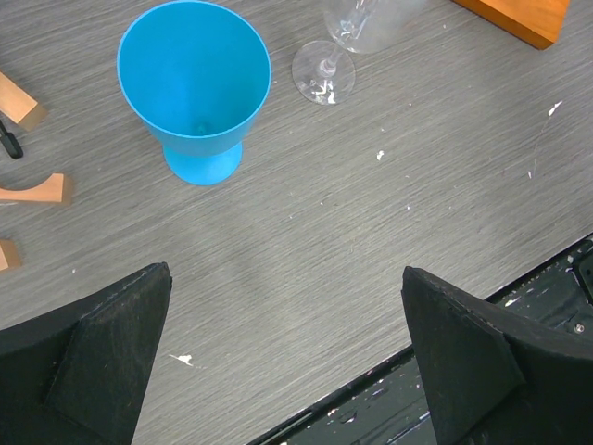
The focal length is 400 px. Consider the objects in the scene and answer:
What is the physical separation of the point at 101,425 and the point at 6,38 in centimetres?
39.9

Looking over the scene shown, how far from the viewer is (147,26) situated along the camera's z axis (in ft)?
0.742

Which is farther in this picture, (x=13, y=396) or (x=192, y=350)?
(x=192, y=350)

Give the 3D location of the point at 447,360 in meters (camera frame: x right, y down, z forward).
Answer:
(0.040, 0.037, 0.107)

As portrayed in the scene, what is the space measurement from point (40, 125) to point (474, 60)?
1.494 feet

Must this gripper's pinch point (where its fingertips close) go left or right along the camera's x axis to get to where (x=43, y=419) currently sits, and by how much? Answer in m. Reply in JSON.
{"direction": "left", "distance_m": 0.042}

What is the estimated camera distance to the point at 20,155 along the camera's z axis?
34.4 centimetres

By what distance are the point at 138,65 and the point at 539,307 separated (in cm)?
46.5

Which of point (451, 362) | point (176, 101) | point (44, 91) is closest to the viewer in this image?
point (451, 362)

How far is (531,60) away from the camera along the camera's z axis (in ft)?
1.547

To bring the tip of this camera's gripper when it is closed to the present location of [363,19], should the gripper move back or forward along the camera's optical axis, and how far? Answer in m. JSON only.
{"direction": "forward", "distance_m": 0.135}

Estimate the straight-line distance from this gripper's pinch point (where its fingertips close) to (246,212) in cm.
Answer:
24.5

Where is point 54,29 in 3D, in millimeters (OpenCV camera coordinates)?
(-223, -178, 363)

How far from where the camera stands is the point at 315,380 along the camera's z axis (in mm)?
391

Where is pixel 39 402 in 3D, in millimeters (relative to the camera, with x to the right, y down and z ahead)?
(-47, 33, 72)

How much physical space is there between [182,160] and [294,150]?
0.360 feet

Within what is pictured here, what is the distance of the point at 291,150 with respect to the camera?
402mm

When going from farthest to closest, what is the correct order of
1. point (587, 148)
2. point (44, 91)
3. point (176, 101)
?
1. point (587, 148)
2. point (44, 91)
3. point (176, 101)

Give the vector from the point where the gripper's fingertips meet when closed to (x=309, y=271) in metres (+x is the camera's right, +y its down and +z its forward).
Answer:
(0.017, 0.029, 0.249)

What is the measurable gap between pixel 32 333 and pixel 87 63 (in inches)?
14.22

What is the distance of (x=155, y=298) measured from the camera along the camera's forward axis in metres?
0.133

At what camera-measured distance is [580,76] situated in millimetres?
486

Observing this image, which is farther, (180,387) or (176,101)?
(180,387)

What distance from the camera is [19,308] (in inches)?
13.45

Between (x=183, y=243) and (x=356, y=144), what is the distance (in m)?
0.201

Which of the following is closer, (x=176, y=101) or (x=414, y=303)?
(x=414, y=303)

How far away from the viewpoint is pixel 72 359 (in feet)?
0.272
